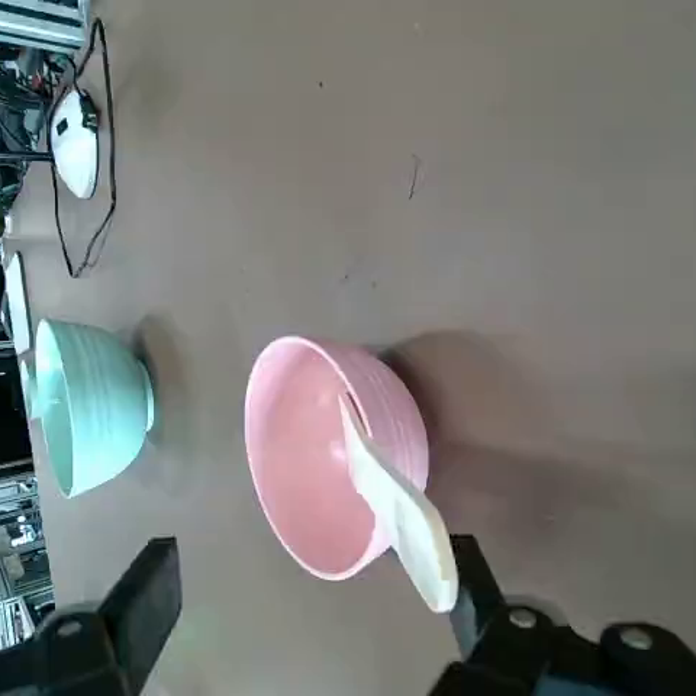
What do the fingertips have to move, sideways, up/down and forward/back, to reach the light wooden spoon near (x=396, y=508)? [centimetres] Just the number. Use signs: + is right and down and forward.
2.3, -0.8, 0.9

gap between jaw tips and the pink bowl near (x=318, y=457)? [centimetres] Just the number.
17.2

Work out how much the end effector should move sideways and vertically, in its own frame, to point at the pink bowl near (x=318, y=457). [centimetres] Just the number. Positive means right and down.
-0.9, 2.7

